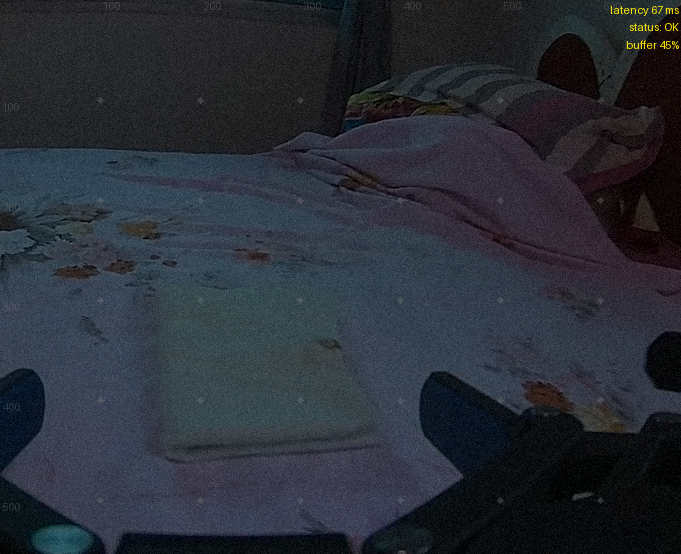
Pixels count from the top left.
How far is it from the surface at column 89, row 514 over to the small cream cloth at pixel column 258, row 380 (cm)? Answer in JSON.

{"estimate_cm": 20.6}

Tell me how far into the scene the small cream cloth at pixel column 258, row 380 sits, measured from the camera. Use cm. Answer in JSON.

{"estimate_cm": 51.1}

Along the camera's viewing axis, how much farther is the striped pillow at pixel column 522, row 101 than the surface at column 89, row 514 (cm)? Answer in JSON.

{"estimate_cm": 80.5}

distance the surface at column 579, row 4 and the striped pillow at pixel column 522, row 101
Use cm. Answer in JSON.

{"estimate_cm": 62.7}

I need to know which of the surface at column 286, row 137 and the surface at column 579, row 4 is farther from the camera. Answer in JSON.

{"estimate": "surface at column 286, row 137"}

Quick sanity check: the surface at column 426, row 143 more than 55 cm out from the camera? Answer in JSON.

{"estimate": true}

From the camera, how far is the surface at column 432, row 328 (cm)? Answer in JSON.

{"estimate_cm": 69.9}

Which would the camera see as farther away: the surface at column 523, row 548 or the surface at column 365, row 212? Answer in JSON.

{"estimate": "surface at column 365, row 212"}

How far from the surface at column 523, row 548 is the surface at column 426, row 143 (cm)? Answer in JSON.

{"estimate_cm": 108.8}

